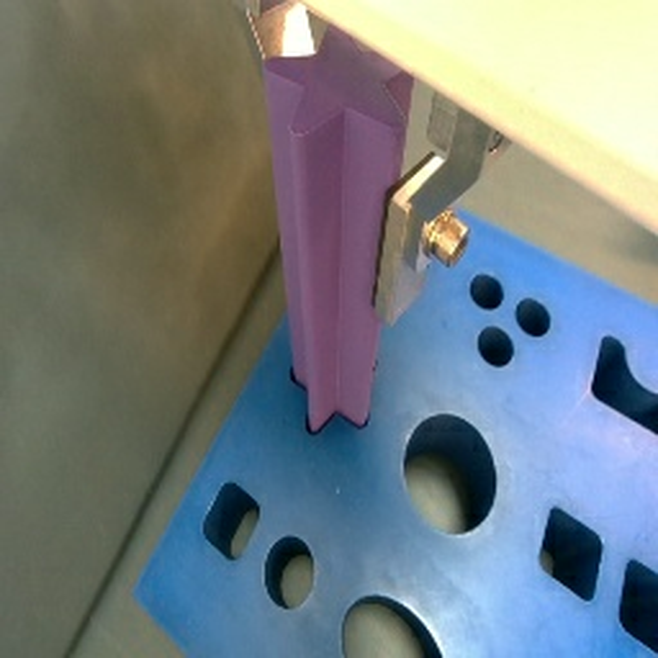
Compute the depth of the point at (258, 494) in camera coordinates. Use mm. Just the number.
200

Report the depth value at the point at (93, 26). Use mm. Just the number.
231

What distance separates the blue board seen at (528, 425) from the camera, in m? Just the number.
0.20

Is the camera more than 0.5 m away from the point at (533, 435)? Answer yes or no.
no

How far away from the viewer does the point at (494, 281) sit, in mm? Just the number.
238

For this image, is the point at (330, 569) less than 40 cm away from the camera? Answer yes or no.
yes

